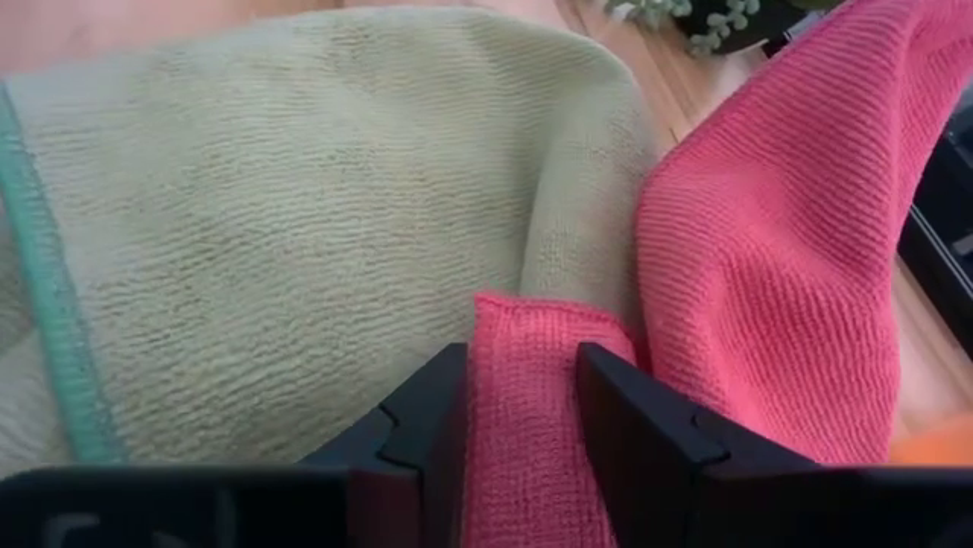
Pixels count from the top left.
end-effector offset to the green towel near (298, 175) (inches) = 2.3 to the left / 1.4 up / 1.3 forward
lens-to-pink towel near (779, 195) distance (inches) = 4.8
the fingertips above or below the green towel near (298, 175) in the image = below
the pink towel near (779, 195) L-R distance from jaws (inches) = 2.5 to the right
